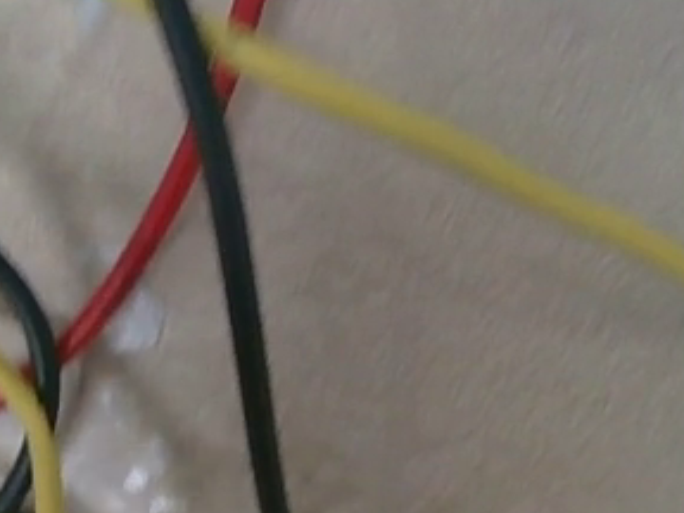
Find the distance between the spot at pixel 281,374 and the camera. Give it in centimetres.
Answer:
11 centimetres
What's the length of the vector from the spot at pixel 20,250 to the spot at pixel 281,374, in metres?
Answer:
0.04 metres
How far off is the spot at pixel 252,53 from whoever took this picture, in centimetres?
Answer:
10 centimetres
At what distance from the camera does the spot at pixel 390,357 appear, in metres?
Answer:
0.11 metres
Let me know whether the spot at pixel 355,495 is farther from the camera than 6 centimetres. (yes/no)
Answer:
Yes
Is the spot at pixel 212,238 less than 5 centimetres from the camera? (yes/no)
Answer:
No
